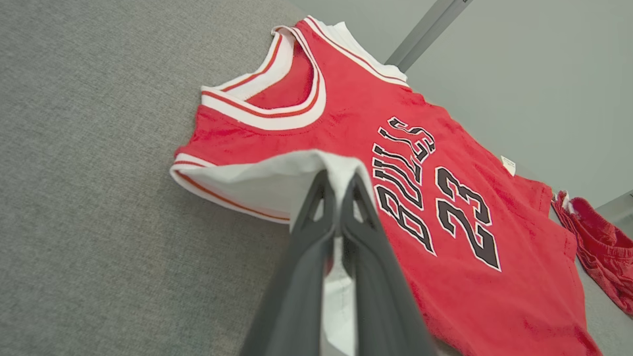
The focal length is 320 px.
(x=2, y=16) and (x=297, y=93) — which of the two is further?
(x=297, y=93)

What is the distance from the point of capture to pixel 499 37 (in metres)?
0.70

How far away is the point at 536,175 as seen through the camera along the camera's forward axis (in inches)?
39.35

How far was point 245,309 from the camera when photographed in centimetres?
16.6

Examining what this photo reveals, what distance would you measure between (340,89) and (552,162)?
0.96m

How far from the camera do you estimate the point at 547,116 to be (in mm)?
837

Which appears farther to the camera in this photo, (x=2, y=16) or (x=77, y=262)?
(x=2, y=16)

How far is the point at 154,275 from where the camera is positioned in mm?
153

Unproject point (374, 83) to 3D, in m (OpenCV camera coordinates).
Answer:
(0.067, -0.109, 0.363)

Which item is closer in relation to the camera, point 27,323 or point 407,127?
point 27,323

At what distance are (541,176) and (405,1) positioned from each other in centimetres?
73.5

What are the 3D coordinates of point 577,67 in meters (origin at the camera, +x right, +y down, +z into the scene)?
(0.636, -0.269, 0.730)

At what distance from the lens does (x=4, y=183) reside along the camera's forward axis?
5.48 inches

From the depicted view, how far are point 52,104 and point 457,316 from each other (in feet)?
0.93

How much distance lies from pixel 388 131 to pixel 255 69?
141 mm

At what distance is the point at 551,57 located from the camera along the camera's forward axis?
71.9cm

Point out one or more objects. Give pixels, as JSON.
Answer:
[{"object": "white sleeve", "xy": [256, 184]}]

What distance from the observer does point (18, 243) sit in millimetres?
133
